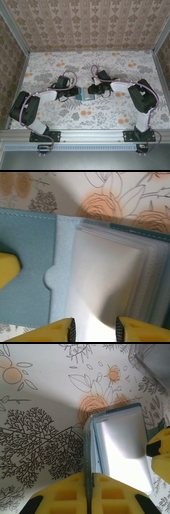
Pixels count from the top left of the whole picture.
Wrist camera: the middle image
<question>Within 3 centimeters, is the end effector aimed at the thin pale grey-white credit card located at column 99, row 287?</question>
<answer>yes</answer>
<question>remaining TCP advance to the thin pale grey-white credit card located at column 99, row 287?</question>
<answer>1.3 centimeters from the fingertips.</answer>
